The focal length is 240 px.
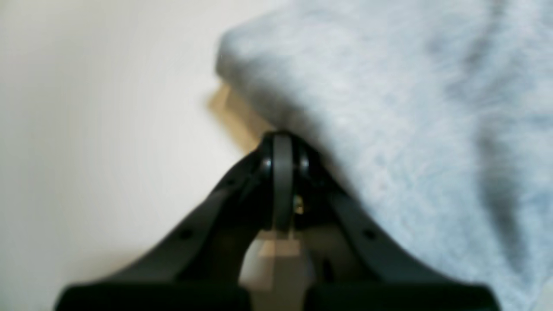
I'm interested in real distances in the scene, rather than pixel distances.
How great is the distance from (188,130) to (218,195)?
0.06 meters

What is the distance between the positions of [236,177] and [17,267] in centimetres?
17.4

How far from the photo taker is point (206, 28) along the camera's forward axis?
123mm

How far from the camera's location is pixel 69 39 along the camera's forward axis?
14.3cm

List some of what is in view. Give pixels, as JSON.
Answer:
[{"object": "T-shirt", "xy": [389, 108]}]

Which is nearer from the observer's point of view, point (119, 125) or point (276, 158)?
point (276, 158)

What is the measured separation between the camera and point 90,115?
137 millimetres

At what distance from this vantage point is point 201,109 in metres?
0.12

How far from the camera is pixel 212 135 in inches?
4.73

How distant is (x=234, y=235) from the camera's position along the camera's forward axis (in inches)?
3.15

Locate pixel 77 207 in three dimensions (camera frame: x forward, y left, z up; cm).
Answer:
(13.6, 11.9, -2.9)

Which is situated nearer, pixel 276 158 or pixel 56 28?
pixel 276 158

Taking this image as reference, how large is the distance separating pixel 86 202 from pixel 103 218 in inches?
0.62

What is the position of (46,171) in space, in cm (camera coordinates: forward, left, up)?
(14.3, 14.5, -0.8)

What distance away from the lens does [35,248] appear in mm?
143

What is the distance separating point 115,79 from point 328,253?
0.479 ft

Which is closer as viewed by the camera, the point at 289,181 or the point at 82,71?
the point at 289,181

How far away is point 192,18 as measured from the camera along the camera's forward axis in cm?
12.5
